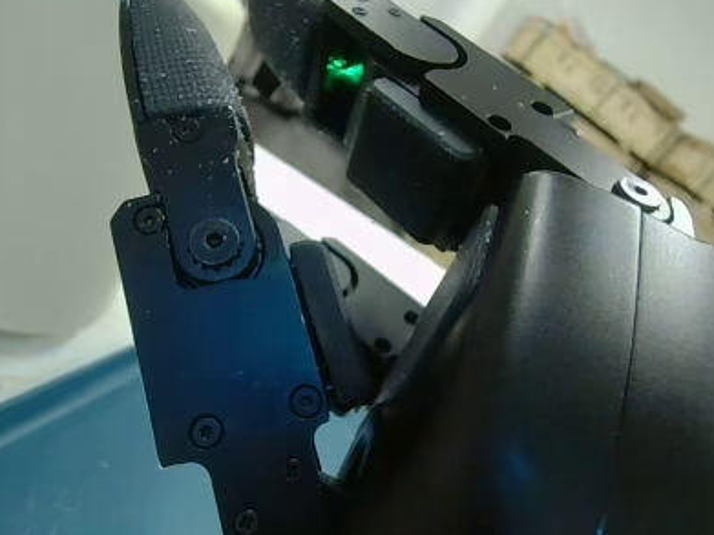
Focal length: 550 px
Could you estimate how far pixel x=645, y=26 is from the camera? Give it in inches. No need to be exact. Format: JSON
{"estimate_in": 99}
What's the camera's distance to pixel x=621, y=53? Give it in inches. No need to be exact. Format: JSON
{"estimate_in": 100}
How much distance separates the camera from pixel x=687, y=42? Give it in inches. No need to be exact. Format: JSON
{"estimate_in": 98}
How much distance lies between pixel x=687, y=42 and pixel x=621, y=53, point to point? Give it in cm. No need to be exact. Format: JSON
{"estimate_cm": 28}
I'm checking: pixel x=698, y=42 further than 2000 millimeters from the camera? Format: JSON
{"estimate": true}
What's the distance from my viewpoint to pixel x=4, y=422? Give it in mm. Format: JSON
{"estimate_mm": 202}
